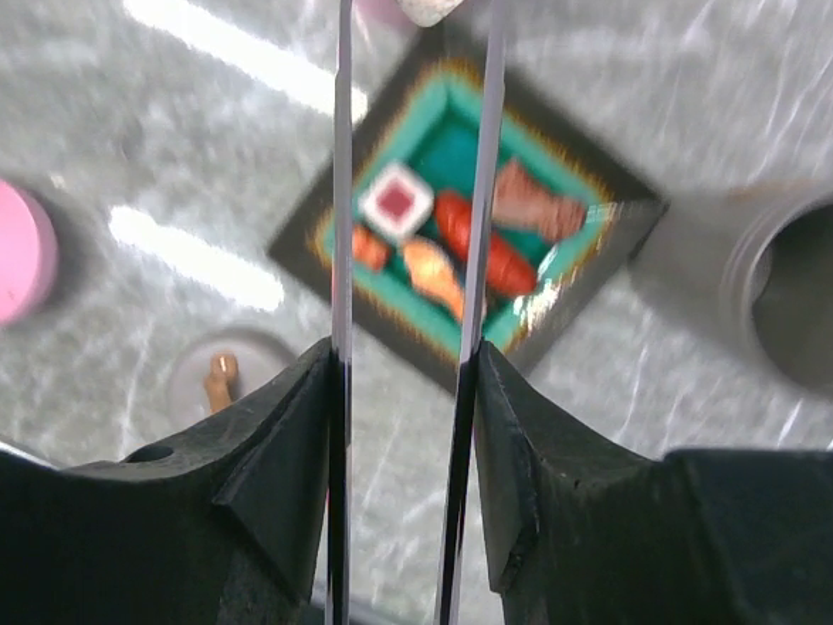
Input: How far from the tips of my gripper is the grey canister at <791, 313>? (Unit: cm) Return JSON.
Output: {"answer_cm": 33.3}
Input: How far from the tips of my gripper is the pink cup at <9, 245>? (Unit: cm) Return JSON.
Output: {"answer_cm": 40.8}
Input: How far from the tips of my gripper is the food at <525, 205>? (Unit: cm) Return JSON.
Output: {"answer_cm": 26.5}
